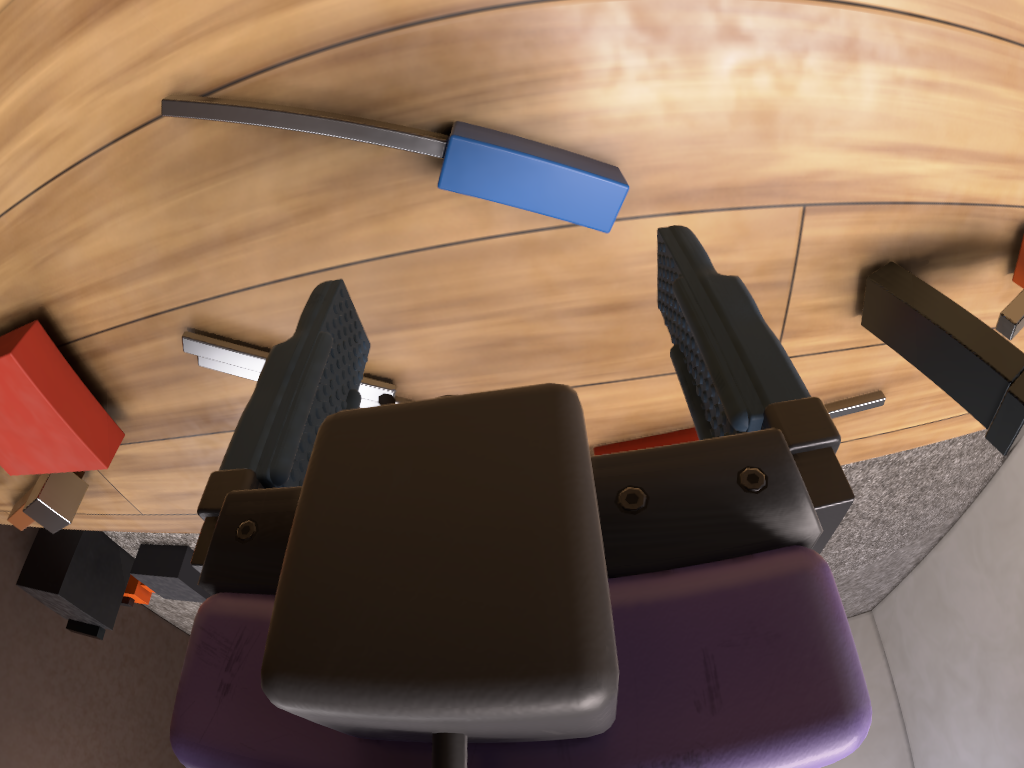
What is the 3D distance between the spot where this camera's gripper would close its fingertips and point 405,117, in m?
0.17

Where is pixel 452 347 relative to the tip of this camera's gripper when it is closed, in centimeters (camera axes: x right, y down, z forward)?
(-4.1, 0.3, 22.2)

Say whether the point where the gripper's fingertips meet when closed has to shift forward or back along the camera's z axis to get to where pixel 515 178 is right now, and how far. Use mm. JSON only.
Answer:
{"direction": "forward", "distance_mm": 101}

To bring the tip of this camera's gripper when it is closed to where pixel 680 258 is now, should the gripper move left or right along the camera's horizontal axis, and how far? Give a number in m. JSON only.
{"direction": "right", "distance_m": 0.047}

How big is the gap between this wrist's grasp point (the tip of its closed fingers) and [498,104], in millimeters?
160

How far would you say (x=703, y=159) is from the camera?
0.28 metres

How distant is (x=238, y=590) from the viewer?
6.8 cm

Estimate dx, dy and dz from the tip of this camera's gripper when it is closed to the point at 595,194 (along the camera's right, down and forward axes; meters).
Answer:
(0.048, -0.073, 0.108)

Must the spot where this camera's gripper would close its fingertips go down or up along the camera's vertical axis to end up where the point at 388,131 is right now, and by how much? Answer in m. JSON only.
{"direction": "up", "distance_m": 0.109}

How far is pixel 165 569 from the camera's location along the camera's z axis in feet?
7.89

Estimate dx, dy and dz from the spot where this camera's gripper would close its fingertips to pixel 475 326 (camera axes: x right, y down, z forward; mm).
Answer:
(-23, -11, 209)

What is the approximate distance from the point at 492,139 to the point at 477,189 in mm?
28

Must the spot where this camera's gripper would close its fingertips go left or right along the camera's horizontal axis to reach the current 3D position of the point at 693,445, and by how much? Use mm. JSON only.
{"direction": "right", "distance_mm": 30}

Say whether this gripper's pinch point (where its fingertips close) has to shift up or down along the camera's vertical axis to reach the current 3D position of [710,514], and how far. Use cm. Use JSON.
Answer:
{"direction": "down", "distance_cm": 4.7}

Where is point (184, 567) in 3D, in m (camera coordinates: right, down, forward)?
(-1.893, 1.061, 2.436)

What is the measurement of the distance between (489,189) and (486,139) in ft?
0.09

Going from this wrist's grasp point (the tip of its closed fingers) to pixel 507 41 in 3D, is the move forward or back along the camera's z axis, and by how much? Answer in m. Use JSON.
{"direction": "forward", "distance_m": 0.075}

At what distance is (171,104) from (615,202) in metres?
0.27

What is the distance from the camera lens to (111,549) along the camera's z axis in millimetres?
2536

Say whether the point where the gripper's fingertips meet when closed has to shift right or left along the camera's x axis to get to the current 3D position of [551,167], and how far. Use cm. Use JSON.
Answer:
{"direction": "right", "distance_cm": 2.3}
